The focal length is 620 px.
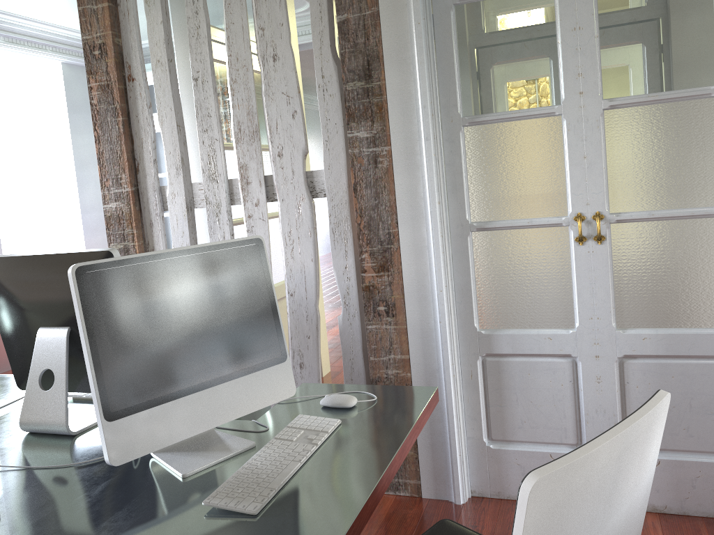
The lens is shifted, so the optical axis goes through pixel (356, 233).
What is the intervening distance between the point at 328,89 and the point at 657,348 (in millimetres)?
1607

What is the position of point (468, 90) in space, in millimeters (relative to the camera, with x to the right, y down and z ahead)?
(429, -548, 2380)

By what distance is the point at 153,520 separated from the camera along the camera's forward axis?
1.16 meters

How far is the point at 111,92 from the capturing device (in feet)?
9.43

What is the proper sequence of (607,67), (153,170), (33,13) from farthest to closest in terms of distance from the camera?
(33,13)
(153,170)
(607,67)

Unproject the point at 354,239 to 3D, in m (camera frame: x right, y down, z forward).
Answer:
(-0.01, 0.03, 2.60)

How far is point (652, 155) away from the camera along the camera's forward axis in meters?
2.19

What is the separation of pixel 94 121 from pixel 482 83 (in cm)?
181

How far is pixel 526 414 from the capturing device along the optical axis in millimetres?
2438

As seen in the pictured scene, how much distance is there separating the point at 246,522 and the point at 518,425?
5.23ft

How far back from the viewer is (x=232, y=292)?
1493mm

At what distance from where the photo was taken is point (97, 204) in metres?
6.46

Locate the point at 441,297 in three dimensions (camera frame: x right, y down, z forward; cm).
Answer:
(33, 25, 242)

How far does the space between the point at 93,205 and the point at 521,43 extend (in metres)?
5.33

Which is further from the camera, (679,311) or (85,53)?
(85,53)

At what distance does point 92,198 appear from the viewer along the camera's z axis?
6.40 meters

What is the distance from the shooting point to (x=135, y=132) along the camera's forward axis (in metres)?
2.90

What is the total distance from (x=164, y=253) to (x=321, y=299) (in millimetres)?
2991

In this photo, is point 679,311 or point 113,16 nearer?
point 679,311

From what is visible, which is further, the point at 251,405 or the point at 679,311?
the point at 679,311

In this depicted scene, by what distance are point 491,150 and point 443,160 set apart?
19 cm

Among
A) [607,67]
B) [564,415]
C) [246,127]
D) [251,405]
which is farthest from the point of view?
[246,127]

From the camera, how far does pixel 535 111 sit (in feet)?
7.52
